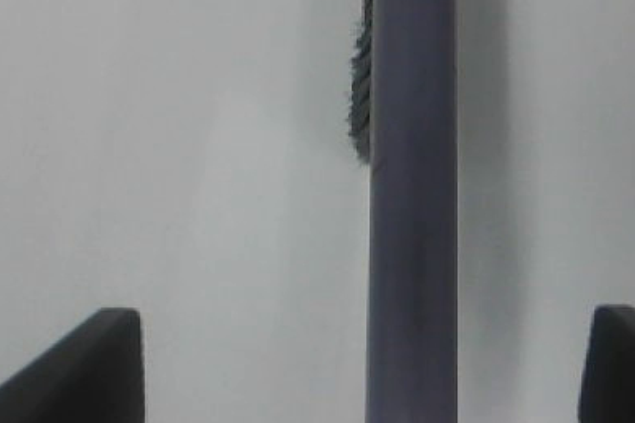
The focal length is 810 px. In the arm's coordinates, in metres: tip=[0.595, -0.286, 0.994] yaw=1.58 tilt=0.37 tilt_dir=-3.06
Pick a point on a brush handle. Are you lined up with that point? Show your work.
Brush handle: at (411, 282)
Going straight down, the gripper lands at: (363, 255)
Error right in the picture ≈ 0.014 m
Error up in the picture ≈ -0.006 m
Picture right, in the arm's axes = (cos(yaw), sin(yaw)) = (cos(1.58), sin(1.58)) = (-0.009, 1.000)
Picture up, in the arm's axes = (-sin(yaw), cos(yaw)) = (-1.000, -0.009)
Move = error right × picture right + error up × picture up = 0.014 × (-0.009, 1.000) + (-0.006) × (-1.000, -0.009) = (0.006, 0.014) m
Target = tip + move = (0.595, -0.286) + (0.006, 0.014) = (0.601, -0.272) m
Distance to move = √(0.006² + 0.014²) = 0.015 m
Lined up (within 0.02 m)? 0.015 < 0.02, so yes
